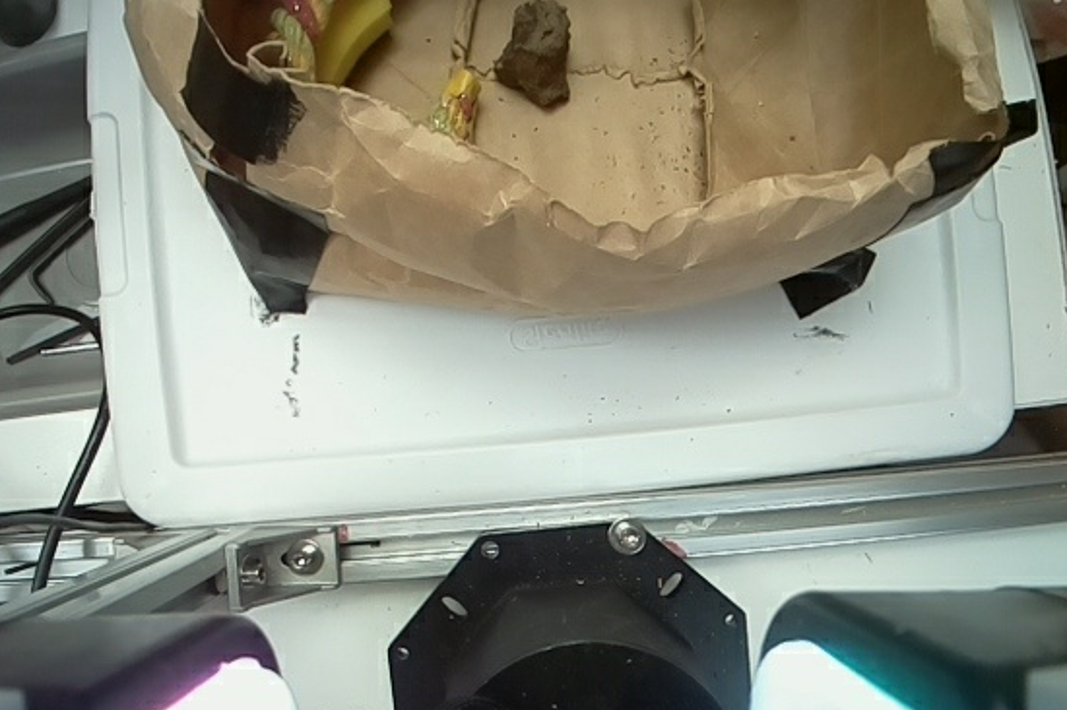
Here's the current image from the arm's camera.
the rock at pixel (534, 49) est. width ... 2.8 centimetres
est. length of the rock at pixel (534, 49) ... 3.9 centimetres
the white tray at pixel (553, 412) camera depth ... 27.4 centimetres
the rock at pixel (534, 49) depth from viewpoint ... 25.2 centimetres
sensor-to-metal rail at pixel (786, 509) distance ... 26.9 centimetres
the metal rail at pixel (786, 509) distance from the rock at pixel (534, 49) ... 21.6 centimetres
